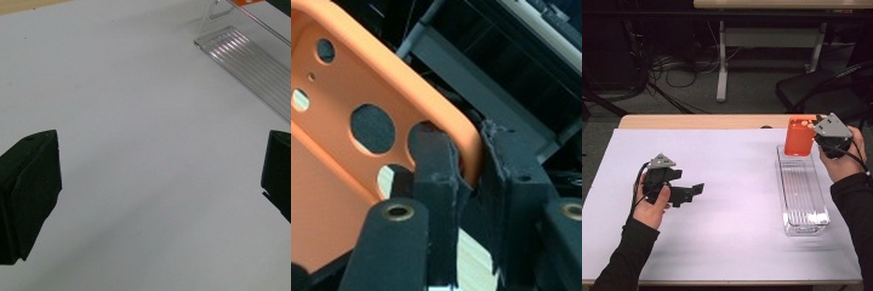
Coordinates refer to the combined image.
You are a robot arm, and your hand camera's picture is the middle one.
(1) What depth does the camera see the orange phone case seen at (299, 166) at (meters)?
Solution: 0.128m or so.
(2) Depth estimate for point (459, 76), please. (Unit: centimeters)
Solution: Approximately 164.9cm.
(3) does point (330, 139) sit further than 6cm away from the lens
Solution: Yes.
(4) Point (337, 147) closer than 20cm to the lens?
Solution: Yes.
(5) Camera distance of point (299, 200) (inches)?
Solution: I'd say 5.5in.
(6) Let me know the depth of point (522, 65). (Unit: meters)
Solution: 1.747m, roughly.
